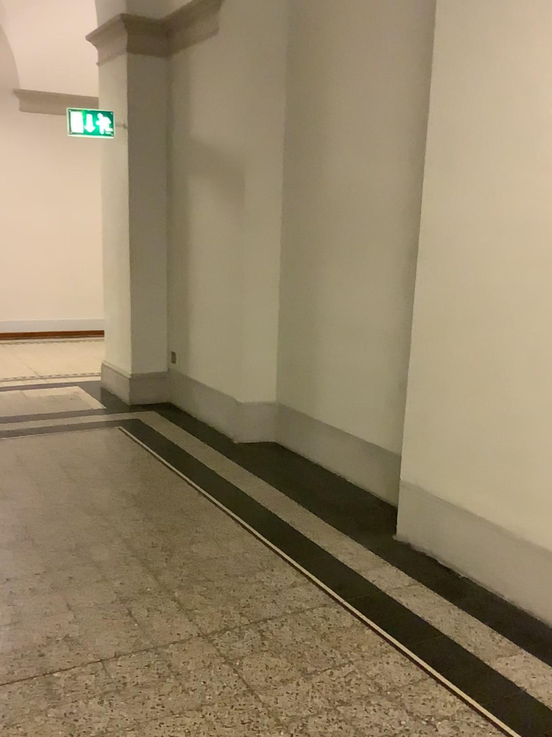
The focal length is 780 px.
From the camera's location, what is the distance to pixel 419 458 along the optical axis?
3896mm

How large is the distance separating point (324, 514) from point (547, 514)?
1392mm

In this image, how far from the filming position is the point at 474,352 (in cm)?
344

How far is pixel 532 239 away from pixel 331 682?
72.6 inches

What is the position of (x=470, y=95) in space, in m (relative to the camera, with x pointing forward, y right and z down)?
(3.35, 0.83, -1.15)

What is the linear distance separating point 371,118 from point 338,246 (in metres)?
0.78

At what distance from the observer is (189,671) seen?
2.68 meters

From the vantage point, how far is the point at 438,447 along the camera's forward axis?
147 inches

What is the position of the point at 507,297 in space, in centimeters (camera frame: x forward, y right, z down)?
(324, 96, -29)

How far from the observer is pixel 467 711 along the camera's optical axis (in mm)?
2499

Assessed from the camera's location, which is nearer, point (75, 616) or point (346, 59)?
point (75, 616)

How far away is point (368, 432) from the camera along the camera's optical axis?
4621 mm

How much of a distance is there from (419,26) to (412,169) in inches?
27.3

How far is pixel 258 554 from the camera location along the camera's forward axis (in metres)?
3.67

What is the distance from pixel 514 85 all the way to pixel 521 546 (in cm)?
187

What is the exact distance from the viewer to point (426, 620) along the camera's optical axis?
3097 millimetres

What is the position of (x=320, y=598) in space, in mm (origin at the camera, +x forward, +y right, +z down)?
(3266, 190, 974)

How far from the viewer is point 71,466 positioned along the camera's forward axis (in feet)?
15.7

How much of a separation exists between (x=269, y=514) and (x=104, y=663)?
158 centimetres
